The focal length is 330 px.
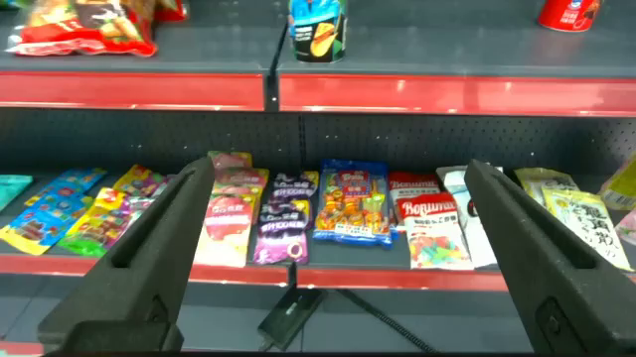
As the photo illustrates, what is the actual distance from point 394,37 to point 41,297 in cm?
128.0

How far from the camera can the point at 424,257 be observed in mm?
649

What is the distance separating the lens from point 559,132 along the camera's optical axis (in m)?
0.751

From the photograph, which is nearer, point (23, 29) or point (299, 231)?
point (23, 29)

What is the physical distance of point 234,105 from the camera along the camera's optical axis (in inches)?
14.52

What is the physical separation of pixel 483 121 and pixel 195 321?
0.941 metres

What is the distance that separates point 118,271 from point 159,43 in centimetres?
43.8

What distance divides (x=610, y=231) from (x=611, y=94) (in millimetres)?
497

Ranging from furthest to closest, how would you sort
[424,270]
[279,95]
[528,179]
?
[528,179]
[424,270]
[279,95]

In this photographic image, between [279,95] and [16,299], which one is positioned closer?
[279,95]

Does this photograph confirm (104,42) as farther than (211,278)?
No

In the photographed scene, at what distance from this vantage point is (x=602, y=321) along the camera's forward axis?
66 millimetres

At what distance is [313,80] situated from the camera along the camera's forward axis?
1.165ft

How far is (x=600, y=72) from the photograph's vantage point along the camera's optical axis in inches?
13.66

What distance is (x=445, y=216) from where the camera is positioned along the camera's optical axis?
67.7 centimetres

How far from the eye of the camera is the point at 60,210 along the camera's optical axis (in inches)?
29.75

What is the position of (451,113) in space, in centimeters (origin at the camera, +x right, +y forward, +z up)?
(15.1, 36.2, 8.1)

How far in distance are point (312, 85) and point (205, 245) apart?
44.6cm

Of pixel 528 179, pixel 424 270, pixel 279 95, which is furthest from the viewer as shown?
pixel 528 179

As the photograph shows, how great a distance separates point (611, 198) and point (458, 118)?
39.1 centimetres

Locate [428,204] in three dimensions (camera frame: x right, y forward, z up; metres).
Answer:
(0.242, 0.699, -0.041)

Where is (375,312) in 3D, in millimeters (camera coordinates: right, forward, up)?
(175, 971, -381)

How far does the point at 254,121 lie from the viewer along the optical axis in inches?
30.00
